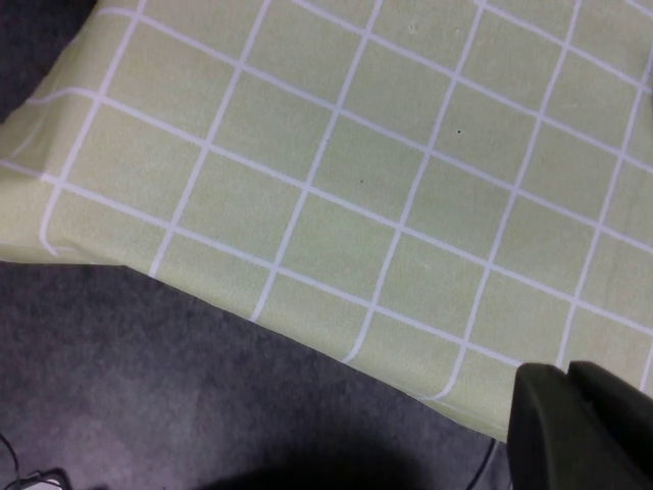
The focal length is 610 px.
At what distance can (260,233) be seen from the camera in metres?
0.275

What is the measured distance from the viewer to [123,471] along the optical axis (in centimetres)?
40.7

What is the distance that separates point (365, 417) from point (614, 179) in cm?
23.2

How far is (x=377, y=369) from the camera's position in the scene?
11.29 inches

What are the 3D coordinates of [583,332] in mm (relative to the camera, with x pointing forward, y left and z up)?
(304, -127, -38)

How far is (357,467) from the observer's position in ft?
1.440

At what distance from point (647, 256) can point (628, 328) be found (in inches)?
1.52

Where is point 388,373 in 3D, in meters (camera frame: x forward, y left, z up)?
(0.288, -0.030, -0.056)

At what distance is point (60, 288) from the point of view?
16.12 inches

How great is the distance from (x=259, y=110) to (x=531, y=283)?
15.3 cm

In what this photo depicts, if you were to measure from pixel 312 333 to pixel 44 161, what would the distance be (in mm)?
136

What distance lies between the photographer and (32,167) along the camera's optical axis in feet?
0.857

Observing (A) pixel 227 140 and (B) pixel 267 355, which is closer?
(A) pixel 227 140

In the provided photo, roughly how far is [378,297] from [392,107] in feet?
0.300

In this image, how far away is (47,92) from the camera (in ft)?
0.930

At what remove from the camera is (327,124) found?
11.34 inches

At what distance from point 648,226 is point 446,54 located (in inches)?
5.34

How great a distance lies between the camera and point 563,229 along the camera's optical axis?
306 millimetres

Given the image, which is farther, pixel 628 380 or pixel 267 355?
pixel 267 355

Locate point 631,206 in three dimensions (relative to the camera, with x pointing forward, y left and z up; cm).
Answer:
(31.6, -15.7, 2.4)
